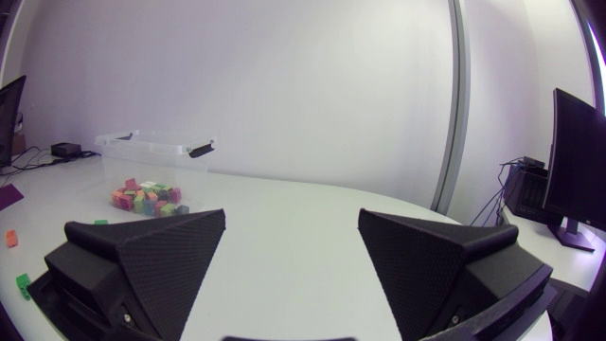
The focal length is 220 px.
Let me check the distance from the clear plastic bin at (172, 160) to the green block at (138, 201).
about 0.162 m
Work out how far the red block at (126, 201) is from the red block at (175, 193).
about 0.169 m
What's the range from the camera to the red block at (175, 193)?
about 0.374 m
